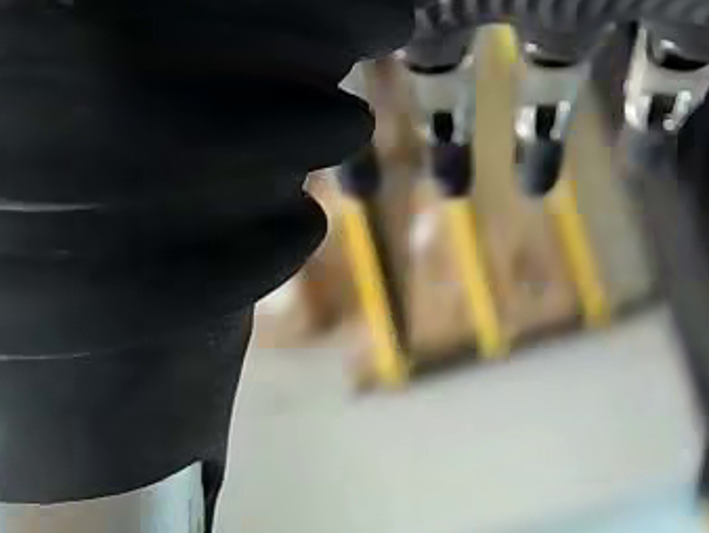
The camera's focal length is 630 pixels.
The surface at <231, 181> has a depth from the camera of 6 centimeters.
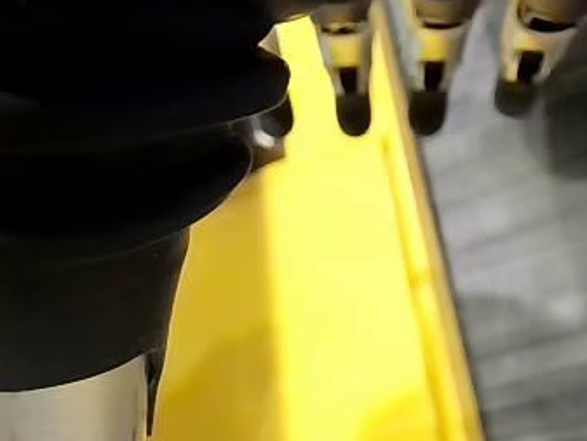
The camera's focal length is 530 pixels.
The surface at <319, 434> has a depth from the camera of 45 centimeters.
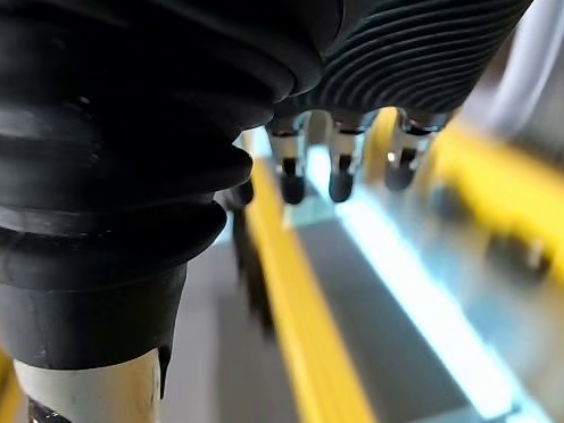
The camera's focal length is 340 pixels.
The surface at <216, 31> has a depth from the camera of 5 centimeters.
